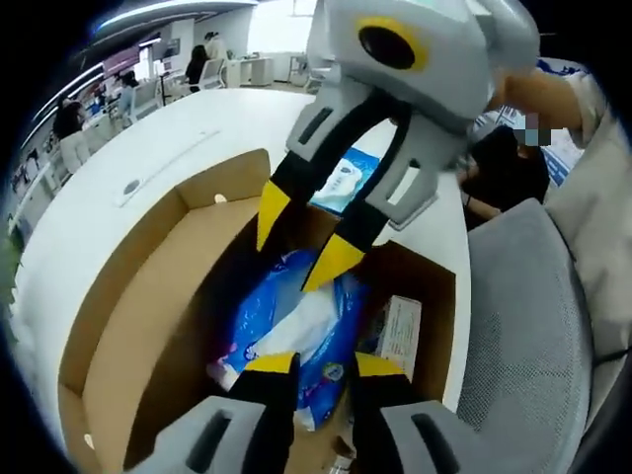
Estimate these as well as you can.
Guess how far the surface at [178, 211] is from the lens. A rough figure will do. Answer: 20 cm.
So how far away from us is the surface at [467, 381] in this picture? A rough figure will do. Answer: 20 cm.
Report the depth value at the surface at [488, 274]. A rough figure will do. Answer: 26 cm.
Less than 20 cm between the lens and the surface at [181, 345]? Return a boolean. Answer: True
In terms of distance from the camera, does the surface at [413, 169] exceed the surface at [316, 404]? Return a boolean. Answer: False
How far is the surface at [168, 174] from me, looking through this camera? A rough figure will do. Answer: 27 cm.
